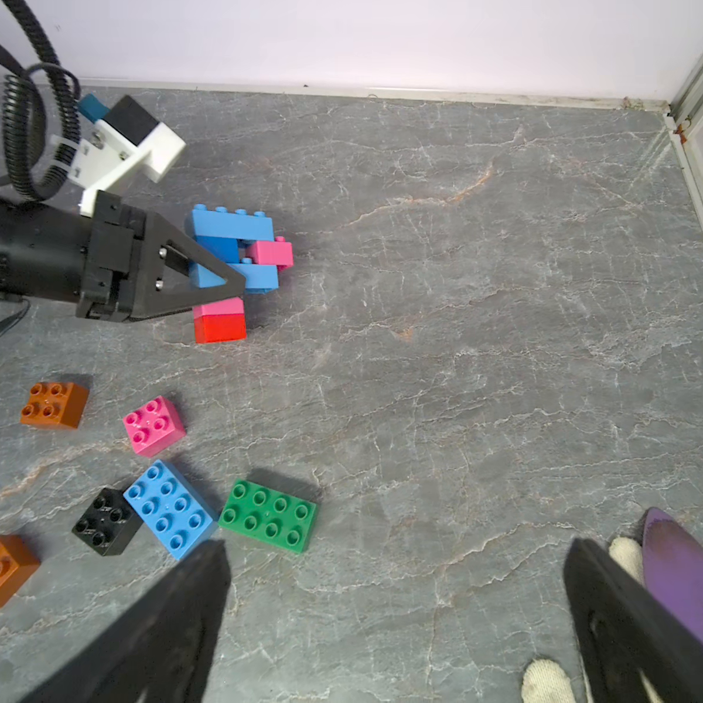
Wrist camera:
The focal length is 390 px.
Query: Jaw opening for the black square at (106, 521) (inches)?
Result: 1.5
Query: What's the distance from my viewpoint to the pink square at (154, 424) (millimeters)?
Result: 303
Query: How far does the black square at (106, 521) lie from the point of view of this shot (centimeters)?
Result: 28.1
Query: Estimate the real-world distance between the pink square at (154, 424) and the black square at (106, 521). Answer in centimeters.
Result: 6.7
